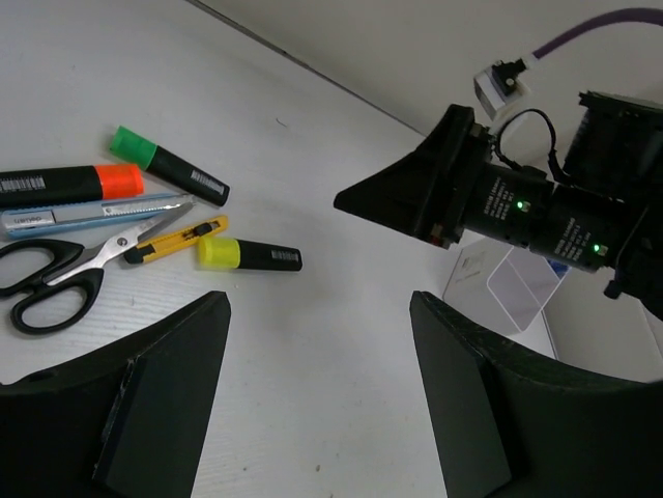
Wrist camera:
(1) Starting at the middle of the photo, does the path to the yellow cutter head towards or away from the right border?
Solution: Away from.
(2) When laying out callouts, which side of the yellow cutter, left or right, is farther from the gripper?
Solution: Left.
